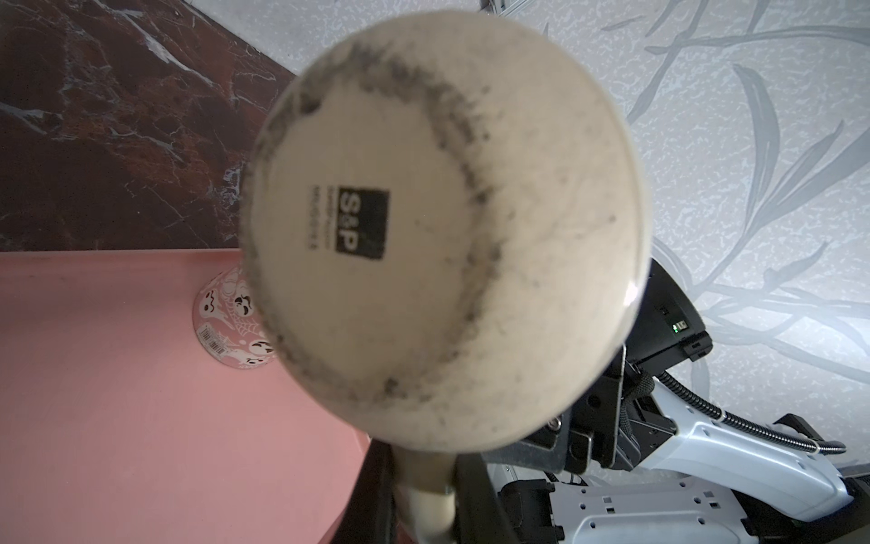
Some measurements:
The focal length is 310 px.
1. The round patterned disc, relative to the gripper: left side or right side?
left
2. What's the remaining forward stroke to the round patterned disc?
131 mm
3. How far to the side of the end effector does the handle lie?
2 mm left
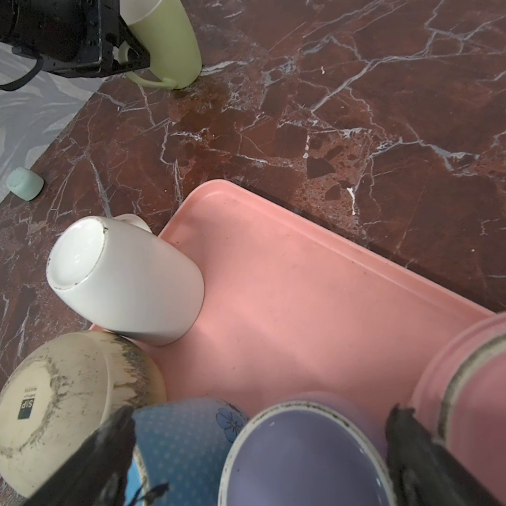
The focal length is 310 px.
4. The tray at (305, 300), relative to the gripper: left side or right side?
right
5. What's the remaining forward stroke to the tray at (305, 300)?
140 mm
